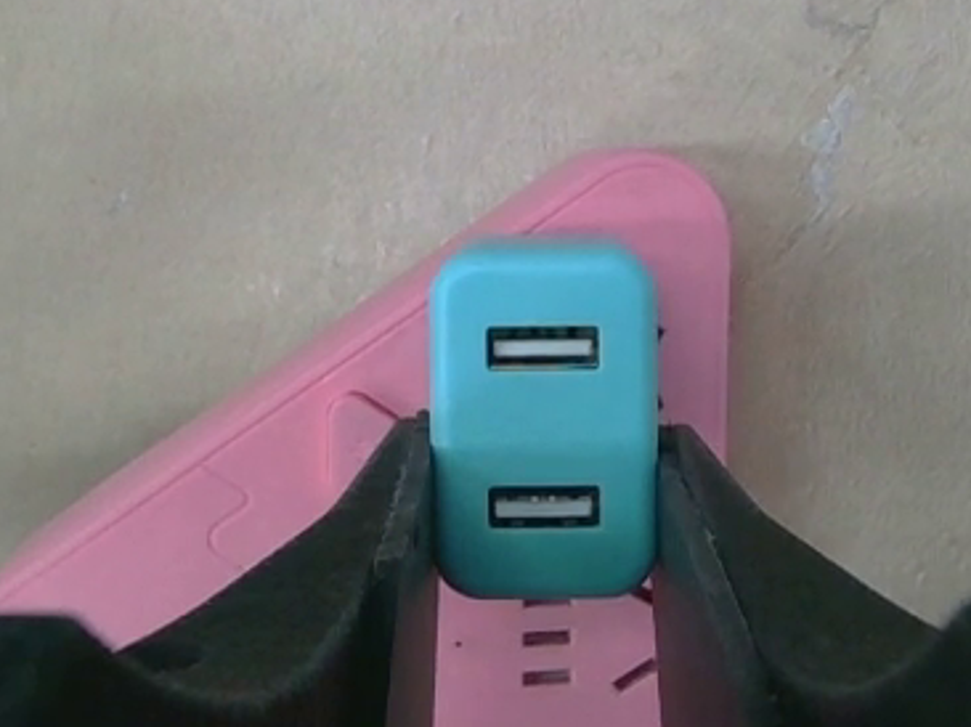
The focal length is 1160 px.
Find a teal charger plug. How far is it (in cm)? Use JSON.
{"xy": [542, 306], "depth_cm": 12.8}
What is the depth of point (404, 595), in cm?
8.9
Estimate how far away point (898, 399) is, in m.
0.198
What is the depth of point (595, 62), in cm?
21.4
